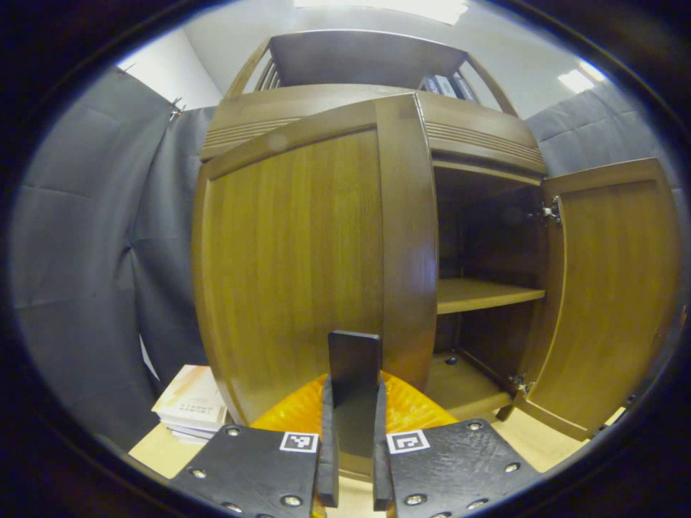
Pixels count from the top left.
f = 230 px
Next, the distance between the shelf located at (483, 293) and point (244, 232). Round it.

38cm

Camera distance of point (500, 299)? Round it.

31cm

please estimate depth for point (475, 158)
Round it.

28cm

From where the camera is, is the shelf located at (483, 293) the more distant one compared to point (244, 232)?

yes

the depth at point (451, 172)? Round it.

31cm

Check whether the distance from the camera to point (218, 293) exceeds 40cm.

no

